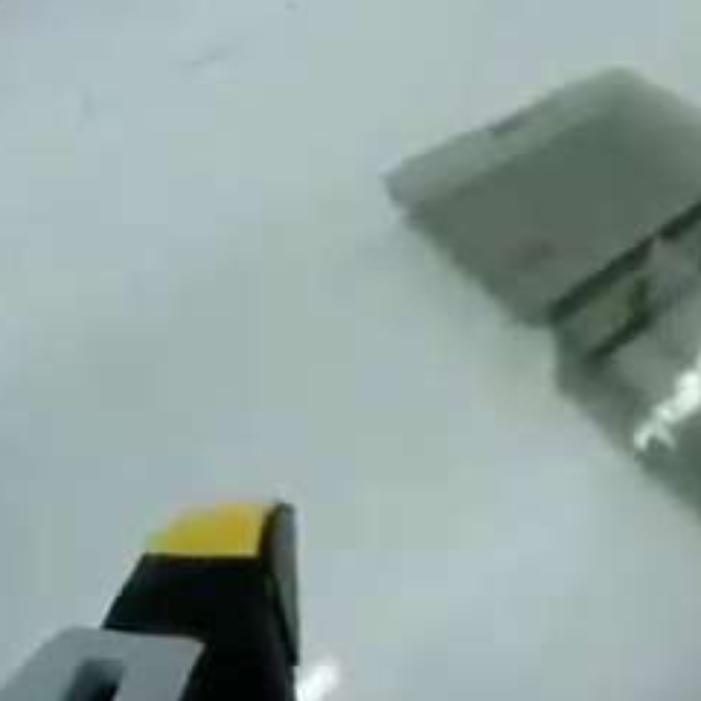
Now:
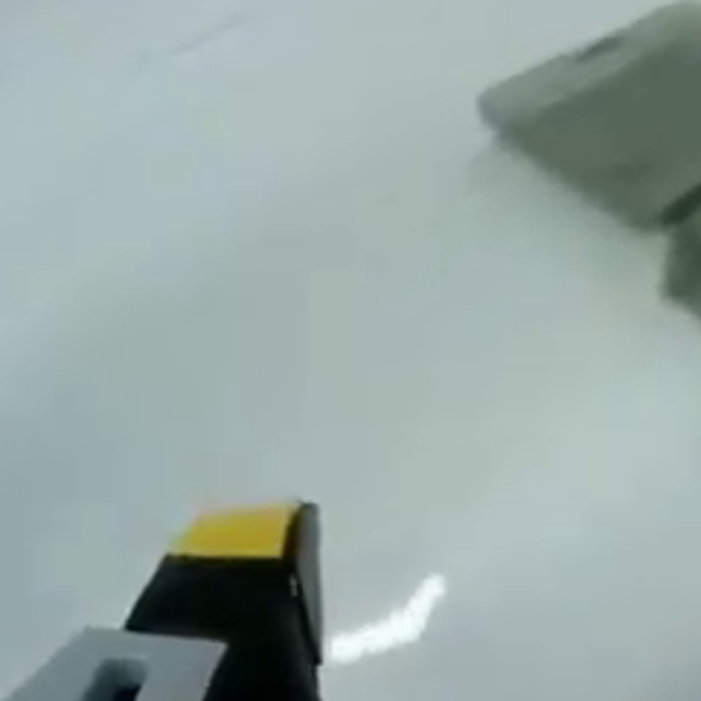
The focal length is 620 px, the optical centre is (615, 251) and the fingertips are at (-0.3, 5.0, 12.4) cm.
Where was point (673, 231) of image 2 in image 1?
[559, 327]
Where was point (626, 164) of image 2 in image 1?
[532, 246]
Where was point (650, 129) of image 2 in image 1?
[559, 210]
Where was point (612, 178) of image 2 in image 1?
[513, 264]
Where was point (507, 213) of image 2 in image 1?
[410, 295]
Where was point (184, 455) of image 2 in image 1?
[116, 503]
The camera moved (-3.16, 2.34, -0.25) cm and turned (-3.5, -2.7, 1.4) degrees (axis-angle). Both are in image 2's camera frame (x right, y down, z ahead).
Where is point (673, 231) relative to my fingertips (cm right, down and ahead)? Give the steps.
In image 1: (559, 327)
Lens distortion: small
With the camera's turn undone = (559, 327) rotated by (3.5, 2.7, -1.4) degrees = (590, 290)
Disparity in x = 590 - 673 = -83 px
Pixels from centre = 590 - 615 = -25 px
Depth = (focal length · move right - pixels from centre · move ahead) / disparity = (620 · (-3.16) - (-25) · (-0.25)) / (-83) = (-1959.2 - 6.25) / (-83) = -1965.45 / (-83) = 23.7 cm
Right of the camera = (x - centre x) · depth / focal length = (673 - 615) · 23.7 / 620 = 2.2 cm
Down from the camera = (y - centre y) · depth / focal length = (231 - 251) · 23.7 / 620 = -0.8 cm
Offset = (right, down, depth) - fingertips = (2.2, -0.8, 23.7) - (-0.3, 5.0, 12.4) = (2.5, -5.8, 11.3) cm
Between the fingers? no
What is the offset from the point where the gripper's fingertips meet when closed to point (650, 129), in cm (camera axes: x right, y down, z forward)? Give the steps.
In image 1: (559, 210)
Lens distortion: small
With the camera's turn undone = (559, 210) rotated by (3.5, 2.7, -1.4) degrees = (587, 173)
Disparity in x = 587 - 650 = -63 px
Pixels from centre = 587 - 615 = -28 px
Depth = (focal length · move right - pixels from centre · move ahead) / disparity = (620 · (-3.16) - (-28) · (-0.25)) / (-63) = (-1959.2 - 7) / (-63) = -1966.2 / (-63) = 31.2 cm
Right of the camera = (x - centre x) · depth / focal length = (650 - 615) · 31.2 / 620 = 1.8 cm
Down from the camera = (y - centre y) · depth / focal length = (129 - 251) · 31.2 / 620 = -6.1 cm
Offset = (right, down, depth) - fingertips = (1.8, -6.1, 31.2) - (-0.3, 5.0, 12.4) = (2.1, -11.1, 18.8) cm
Between the fingers? no
